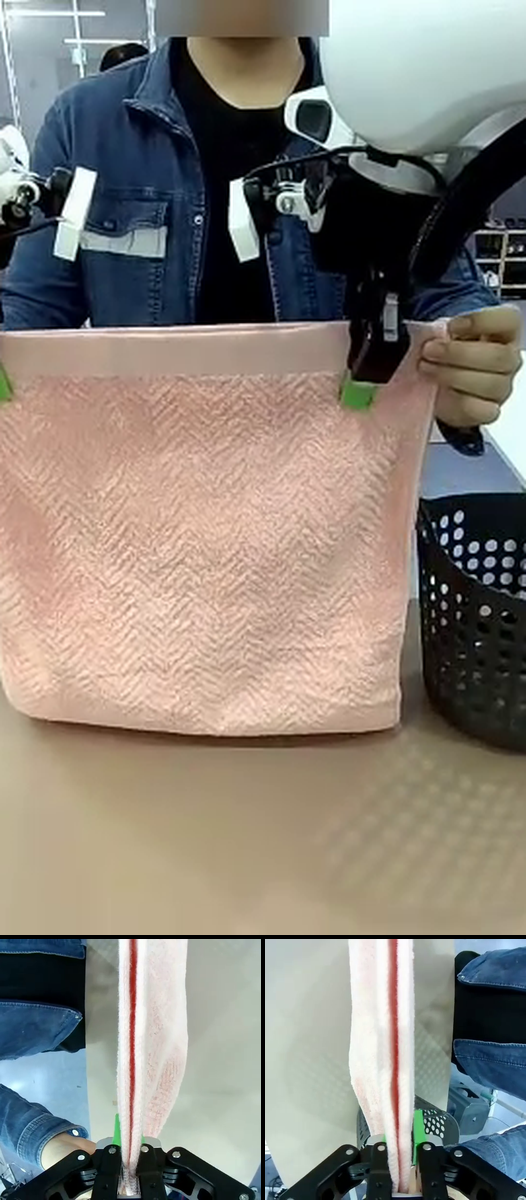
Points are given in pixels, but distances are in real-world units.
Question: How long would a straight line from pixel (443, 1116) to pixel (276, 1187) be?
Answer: The distance is about 194.2 centimetres.

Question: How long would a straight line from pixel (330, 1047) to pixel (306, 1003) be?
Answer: The distance is about 13.0 centimetres.

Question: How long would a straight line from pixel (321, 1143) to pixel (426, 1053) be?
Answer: The distance is about 41.4 centimetres.

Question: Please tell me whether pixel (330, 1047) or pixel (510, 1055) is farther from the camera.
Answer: The more distant is pixel (330, 1047).

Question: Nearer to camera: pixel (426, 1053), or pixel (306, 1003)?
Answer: pixel (306, 1003)

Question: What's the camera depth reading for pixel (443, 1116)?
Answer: Approximately 40.0 centimetres.

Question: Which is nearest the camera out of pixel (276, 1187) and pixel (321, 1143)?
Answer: Looks like pixel (321, 1143).

